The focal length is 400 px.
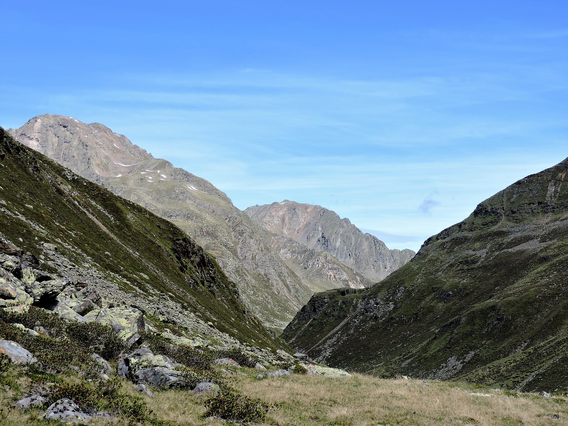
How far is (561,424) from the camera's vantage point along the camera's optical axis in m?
21.4

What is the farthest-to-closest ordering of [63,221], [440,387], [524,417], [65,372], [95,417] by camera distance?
[63,221]
[440,387]
[524,417]
[65,372]
[95,417]

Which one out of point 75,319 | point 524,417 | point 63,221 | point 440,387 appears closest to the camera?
point 524,417

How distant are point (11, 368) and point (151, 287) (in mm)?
59910

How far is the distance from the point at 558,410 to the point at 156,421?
2360cm

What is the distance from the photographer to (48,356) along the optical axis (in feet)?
59.8

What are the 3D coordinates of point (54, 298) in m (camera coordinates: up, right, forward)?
(-5.93, -15.92, 27.83)

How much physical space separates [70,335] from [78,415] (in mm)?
9526

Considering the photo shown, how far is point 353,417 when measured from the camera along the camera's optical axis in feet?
69.2

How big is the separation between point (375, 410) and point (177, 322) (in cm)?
3963

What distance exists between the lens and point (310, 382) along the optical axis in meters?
29.6

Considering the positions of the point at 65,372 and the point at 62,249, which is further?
the point at 62,249

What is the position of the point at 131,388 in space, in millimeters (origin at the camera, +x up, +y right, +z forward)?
(-8453, -7323, 19250)

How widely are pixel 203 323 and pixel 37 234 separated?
29.4m

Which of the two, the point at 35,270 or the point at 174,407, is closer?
the point at 174,407

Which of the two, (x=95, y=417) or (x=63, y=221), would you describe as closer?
(x=95, y=417)

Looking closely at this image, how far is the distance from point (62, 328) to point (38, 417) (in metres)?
9.95

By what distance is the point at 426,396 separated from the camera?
2675cm

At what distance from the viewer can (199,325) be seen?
213 ft

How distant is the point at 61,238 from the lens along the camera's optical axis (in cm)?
6581

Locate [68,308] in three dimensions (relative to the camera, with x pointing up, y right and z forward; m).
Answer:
(-6.57, -14.89, 27.64)

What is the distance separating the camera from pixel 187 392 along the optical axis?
20.9m

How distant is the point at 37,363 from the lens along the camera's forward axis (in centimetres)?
1747
